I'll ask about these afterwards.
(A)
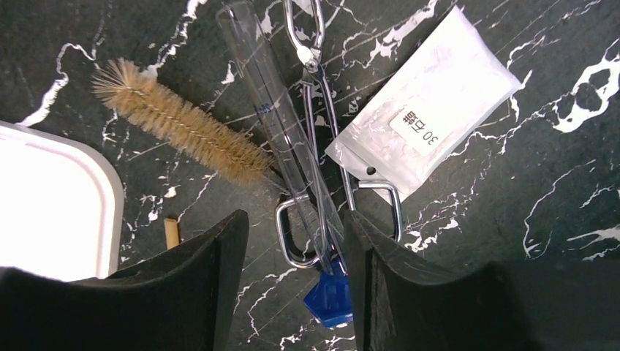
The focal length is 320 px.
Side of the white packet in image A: right.
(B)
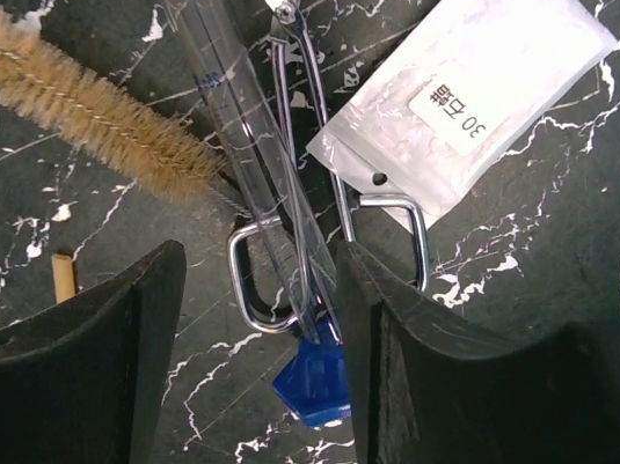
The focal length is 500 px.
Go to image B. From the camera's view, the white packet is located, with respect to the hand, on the right.
